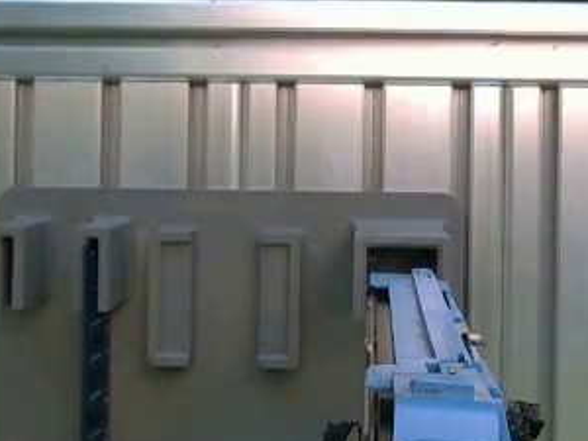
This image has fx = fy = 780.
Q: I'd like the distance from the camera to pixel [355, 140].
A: 348 mm
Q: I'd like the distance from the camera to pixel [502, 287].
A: 348 mm
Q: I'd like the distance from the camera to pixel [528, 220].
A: 344 mm
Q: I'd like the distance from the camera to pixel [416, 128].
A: 344 mm
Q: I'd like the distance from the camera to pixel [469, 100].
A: 341 mm
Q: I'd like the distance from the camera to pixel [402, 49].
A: 341 mm
